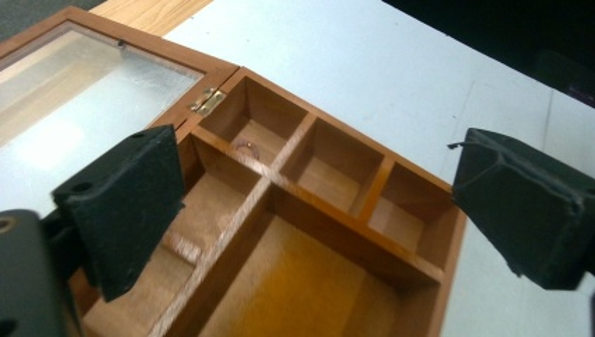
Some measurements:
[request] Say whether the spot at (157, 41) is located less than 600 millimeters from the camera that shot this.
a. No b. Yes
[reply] b
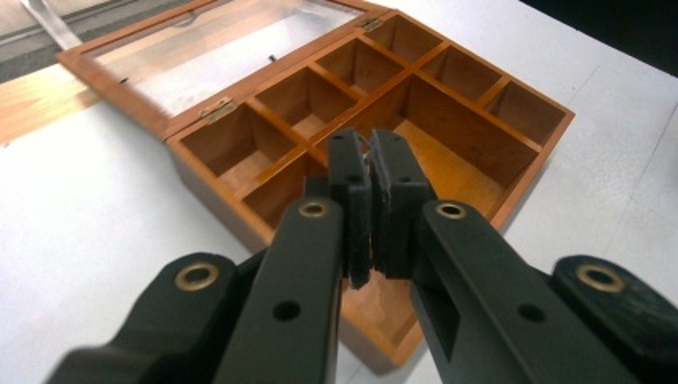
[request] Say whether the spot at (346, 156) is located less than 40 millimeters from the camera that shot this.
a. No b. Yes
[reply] a
